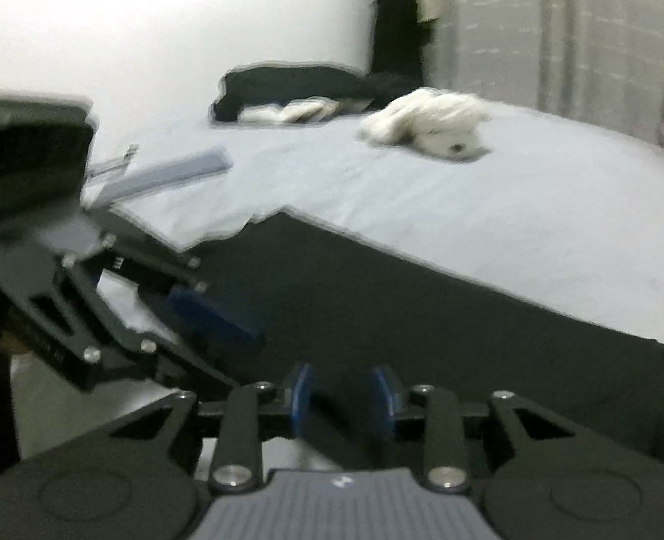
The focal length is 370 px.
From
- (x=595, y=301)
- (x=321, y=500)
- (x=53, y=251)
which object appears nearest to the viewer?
(x=321, y=500)

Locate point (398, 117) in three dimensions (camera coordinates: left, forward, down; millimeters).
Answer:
(-119, 619, -278)

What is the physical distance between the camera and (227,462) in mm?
60

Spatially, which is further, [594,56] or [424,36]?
[424,36]

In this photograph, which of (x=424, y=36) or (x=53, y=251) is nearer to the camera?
(x=53, y=251)

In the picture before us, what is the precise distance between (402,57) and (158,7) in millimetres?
1699

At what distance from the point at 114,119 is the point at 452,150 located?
1.515m

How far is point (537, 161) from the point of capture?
60.2 cm

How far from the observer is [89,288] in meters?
0.138

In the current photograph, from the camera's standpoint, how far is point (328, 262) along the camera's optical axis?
0.298m

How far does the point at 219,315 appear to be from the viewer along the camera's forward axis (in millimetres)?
191

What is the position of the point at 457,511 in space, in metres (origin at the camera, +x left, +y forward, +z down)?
(-0.019, 0.045, 0.037)

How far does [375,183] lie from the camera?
491 millimetres

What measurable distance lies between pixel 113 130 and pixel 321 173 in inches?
54.97

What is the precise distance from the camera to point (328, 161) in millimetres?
582

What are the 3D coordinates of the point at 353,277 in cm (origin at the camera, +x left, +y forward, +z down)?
(-1.6, 28.0, 0.5)

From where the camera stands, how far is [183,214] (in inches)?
17.29

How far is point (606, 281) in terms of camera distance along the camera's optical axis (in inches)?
10.99

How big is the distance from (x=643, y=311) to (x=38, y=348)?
0.415 meters

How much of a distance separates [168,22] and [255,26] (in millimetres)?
527

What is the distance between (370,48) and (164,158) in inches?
88.57

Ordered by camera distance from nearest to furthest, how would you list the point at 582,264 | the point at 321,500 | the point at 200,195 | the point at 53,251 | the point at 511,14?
the point at 321,500 → the point at 53,251 → the point at 582,264 → the point at 200,195 → the point at 511,14

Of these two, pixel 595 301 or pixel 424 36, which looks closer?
pixel 595 301
